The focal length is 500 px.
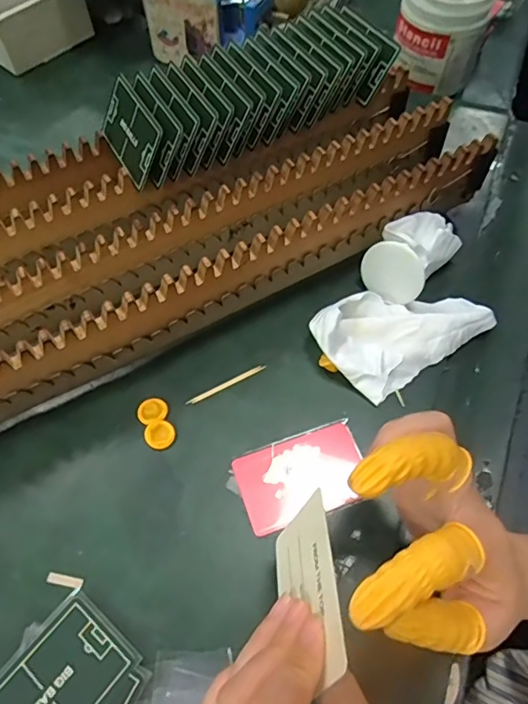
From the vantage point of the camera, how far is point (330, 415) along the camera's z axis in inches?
14.31

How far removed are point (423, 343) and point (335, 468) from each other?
4.71 inches

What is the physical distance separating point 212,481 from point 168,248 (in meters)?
0.174

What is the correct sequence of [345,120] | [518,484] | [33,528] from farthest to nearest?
[518,484]
[345,120]
[33,528]

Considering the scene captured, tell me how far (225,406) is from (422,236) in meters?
0.207

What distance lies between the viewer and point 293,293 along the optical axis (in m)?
0.417

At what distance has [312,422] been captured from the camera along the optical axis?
36.2 centimetres

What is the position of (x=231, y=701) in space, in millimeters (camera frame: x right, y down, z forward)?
(-13, 135, 192)

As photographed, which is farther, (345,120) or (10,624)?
(345,120)

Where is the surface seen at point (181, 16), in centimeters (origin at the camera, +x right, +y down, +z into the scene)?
(-8.7, -35.4, 52.5)

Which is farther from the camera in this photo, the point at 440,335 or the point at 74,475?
the point at 440,335

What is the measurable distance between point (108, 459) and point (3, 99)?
44.7 cm

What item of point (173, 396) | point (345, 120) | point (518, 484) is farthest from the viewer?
point (518, 484)

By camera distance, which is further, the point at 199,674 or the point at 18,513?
the point at 18,513

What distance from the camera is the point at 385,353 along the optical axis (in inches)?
14.71

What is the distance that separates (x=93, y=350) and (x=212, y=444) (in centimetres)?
10.4

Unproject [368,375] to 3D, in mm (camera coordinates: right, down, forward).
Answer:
(77, 17, 364)

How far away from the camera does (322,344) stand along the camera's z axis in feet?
1.194

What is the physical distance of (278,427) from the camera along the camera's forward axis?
0.362 meters

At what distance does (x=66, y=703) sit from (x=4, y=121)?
53.5 centimetres

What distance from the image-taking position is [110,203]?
387mm

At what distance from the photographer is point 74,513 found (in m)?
0.327

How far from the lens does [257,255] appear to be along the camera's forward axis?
0.350 meters
